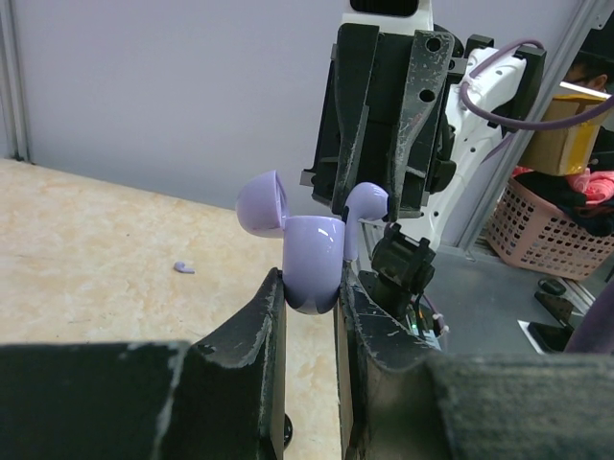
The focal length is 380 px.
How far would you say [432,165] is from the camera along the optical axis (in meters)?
0.224

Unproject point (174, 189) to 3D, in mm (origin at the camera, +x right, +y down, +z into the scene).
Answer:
(-314, -94, 852)

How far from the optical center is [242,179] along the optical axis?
839mm

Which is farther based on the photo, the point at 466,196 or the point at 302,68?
the point at 466,196

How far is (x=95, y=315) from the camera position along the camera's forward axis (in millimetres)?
471

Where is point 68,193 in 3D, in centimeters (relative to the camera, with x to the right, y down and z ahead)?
(-45.5, -7.0, 69.4)

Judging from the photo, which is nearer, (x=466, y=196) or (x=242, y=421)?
(x=242, y=421)

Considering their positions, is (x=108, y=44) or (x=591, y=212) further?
(x=591, y=212)

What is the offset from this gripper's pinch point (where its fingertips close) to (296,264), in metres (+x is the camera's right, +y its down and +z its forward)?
(-0.006, -0.008, -0.031)

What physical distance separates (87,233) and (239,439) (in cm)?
64.9

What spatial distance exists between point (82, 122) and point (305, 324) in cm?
64.0

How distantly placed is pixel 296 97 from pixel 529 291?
0.644 metres

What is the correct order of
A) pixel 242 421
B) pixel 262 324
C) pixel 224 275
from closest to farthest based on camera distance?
pixel 242 421, pixel 262 324, pixel 224 275

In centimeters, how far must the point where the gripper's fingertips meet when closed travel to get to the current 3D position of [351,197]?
3.5

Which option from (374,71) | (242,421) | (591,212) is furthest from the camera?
(591,212)

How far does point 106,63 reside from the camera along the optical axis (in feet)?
2.387

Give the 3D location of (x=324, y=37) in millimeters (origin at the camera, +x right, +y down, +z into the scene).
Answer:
(24, -363, 701)

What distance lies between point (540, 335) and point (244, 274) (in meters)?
0.526

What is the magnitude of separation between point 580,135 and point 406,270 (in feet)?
1.684

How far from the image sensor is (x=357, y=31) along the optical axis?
0.202m

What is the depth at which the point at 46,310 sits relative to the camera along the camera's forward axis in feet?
1.508

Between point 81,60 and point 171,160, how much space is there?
248mm

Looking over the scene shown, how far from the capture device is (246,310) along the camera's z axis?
0.102m

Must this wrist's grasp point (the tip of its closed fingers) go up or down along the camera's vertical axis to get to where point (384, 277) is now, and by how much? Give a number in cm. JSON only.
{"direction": "down", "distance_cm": 5.2}

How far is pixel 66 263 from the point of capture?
21.14 inches

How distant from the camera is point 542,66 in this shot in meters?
0.443

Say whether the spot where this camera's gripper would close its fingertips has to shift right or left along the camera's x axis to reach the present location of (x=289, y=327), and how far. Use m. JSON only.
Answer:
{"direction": "left", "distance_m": 0.034}
